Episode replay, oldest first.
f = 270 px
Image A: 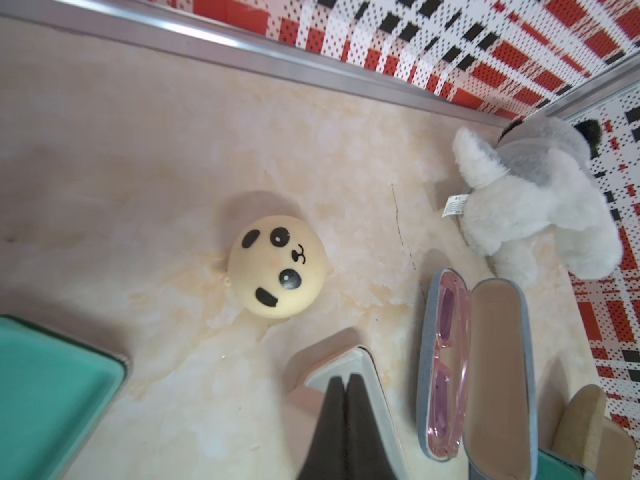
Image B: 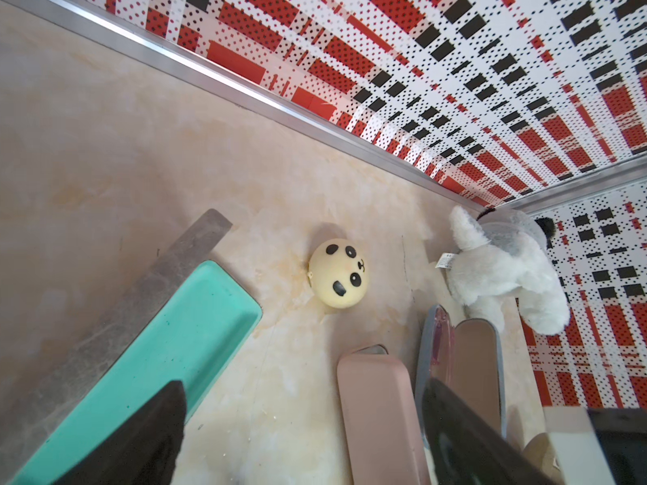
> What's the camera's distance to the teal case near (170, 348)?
19.1 cm
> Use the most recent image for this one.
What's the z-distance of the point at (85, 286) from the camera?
17.1 cm
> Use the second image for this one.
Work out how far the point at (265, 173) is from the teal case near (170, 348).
17.9 cm
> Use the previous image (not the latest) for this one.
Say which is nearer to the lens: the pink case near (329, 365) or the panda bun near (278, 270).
the panda bun
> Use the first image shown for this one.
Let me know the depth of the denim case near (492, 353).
23.7 cm
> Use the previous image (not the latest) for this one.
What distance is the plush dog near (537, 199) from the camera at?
23.8 cm
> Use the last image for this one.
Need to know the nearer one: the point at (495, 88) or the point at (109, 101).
the point at (109, 101)
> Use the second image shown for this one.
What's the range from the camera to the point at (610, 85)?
39.2 cm
